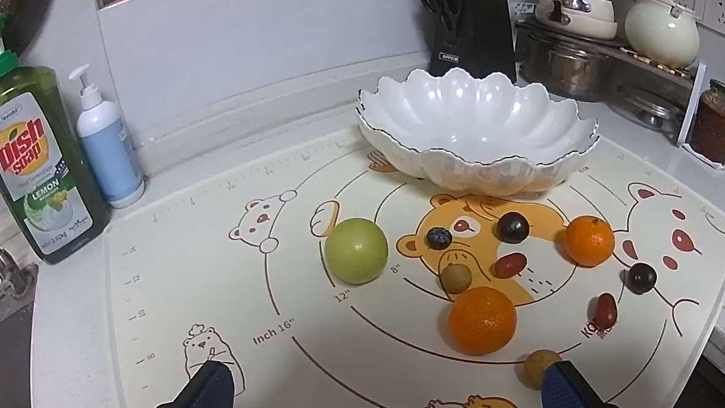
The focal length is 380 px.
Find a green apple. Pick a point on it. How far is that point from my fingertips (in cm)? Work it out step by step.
Where the fingertips would meet: pixel (386, 354), depth ≈ 13.1 cm
Green apple: pixel (356, 250), depth ≈ 26.8 cm
Forward = object depth − fingertip depth = 26.8 − 13.1 = 13.7 cm
Right of the fingertips ≈ -2.2 cm
Down from the fingertips ≈ -4.0 cm
Distance = √(forward² + right² + down²) = √(13.7² + (-2.2)² + (-4.0)²) = 14.4 cm
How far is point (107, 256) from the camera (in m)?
0.323
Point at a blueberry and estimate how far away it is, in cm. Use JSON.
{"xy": [439, 237], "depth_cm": 31.4}
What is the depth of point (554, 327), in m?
0.258
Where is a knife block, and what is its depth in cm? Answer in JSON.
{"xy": [472, 22], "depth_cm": 49.6}
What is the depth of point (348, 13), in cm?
49.4
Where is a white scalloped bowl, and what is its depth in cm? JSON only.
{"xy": [478, 129], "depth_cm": 48.1}
